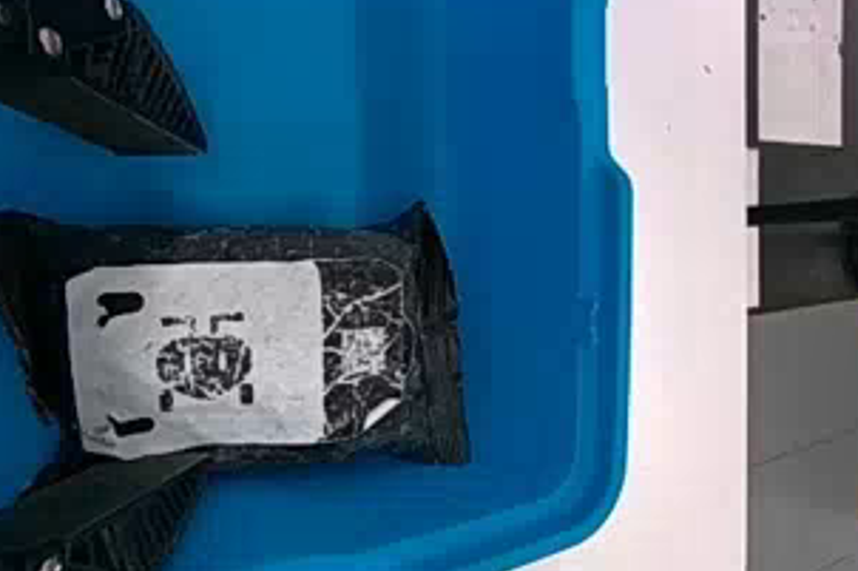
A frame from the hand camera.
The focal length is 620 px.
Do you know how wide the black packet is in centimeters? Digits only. 7.0
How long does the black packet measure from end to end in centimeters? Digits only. 12.8
